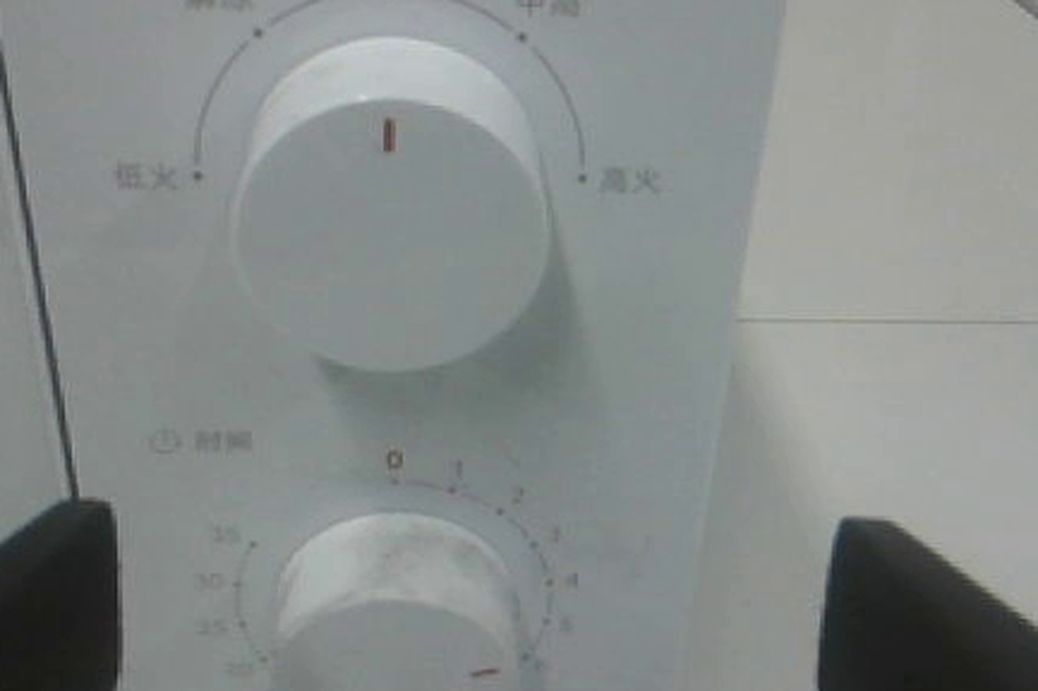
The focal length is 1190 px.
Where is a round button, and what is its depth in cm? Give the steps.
Pixel: (389, 209)
Edges: (390, 39), (390, 370)
Span in the image = 370 - 39 = 331 px
Actual span ≈ 3.9 cm
Distance from the camera = focal length · actual span / span in the image = 1190 · 3.9 / 331 = 14.0 cm
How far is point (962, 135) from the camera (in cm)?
60.8
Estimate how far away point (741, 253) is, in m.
0.157
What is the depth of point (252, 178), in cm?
13.0
